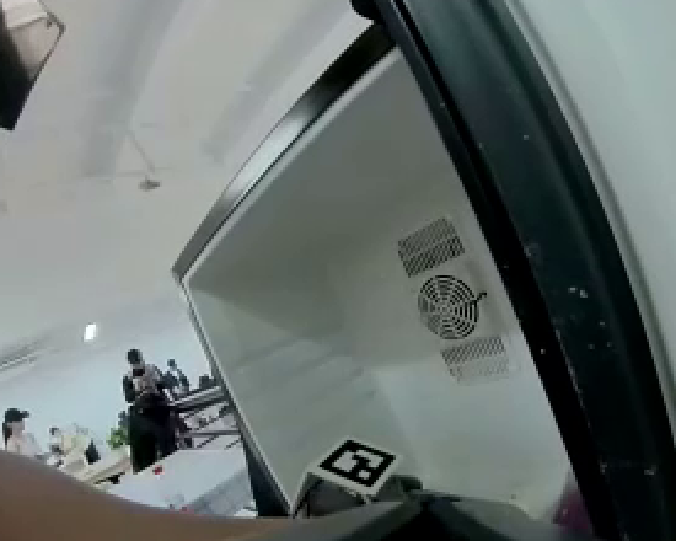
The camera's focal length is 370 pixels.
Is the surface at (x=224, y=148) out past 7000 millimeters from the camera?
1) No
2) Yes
1
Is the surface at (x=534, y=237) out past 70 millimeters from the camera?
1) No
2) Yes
2
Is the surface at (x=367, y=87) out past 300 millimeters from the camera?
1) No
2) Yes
1
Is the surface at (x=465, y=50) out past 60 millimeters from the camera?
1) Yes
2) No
1
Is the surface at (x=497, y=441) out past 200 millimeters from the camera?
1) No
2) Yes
2
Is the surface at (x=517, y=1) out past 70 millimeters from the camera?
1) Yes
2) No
1
